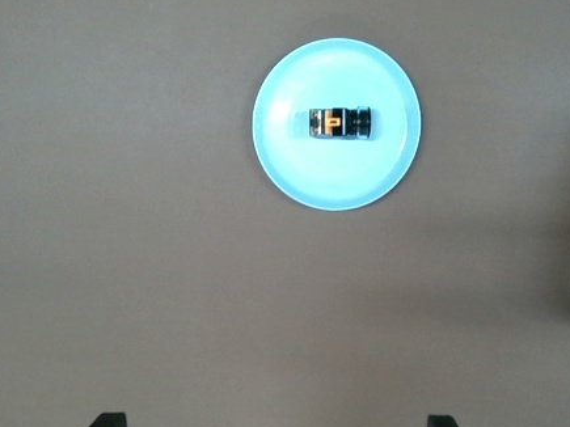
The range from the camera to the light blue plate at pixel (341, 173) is 581 mm.
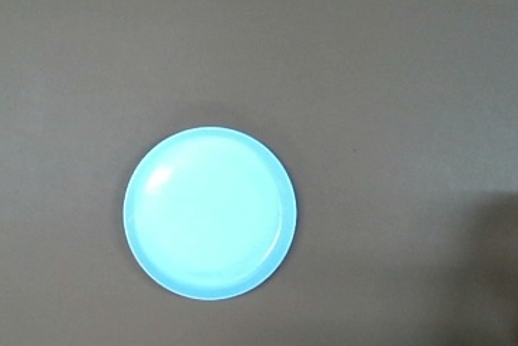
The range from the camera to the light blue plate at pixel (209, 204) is 602 mm.
